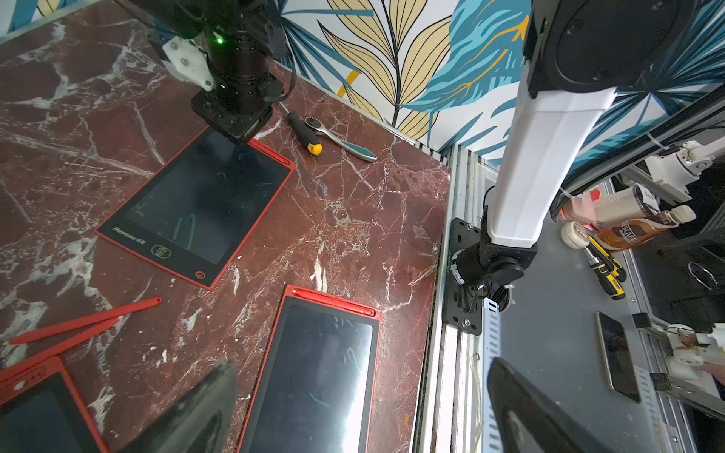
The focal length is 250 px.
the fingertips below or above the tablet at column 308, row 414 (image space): above
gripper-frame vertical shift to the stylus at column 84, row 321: down: 4.4 inches
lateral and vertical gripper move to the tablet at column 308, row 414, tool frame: left: 2.4 inches, down: 9.0 inches
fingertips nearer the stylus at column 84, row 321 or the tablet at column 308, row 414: the tablet
